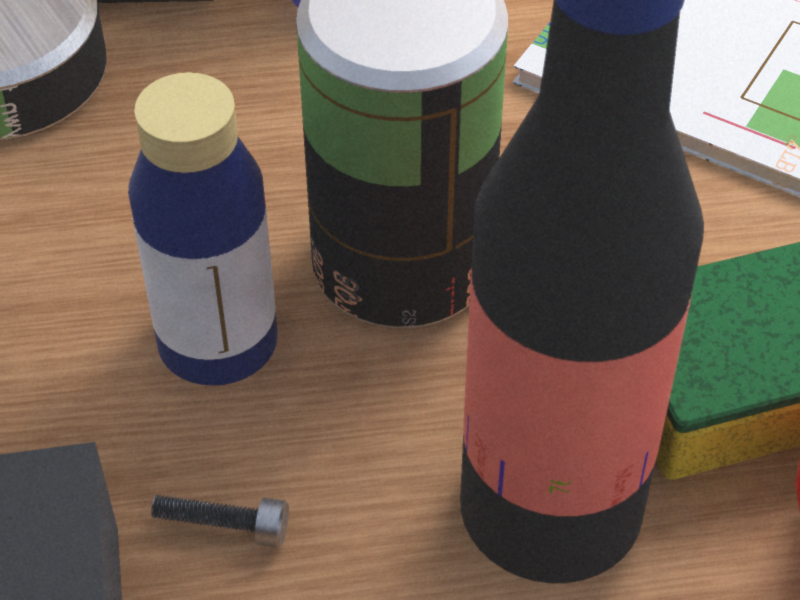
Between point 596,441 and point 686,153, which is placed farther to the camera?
point 686,153

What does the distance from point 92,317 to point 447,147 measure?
155mm

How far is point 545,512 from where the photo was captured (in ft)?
1.576

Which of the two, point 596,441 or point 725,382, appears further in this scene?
point 725,382

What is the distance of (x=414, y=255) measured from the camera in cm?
54.2

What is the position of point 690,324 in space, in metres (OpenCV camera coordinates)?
(0.096, 0.008, 0.535)

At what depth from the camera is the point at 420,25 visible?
497 mm

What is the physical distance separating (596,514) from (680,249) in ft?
0.354

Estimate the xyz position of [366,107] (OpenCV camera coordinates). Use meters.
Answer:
(-0.010, -0.058, 0.492)

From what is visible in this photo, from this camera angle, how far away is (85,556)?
461 mm

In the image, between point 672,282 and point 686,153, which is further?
point 686,153

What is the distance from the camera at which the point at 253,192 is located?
508 millimetres

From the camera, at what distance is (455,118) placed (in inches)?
19.65

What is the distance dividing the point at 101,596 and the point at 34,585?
0.77 inches

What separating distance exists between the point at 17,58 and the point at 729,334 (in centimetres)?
28.6

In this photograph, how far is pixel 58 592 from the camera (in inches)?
17.85

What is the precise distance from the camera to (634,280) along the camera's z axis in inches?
15.86
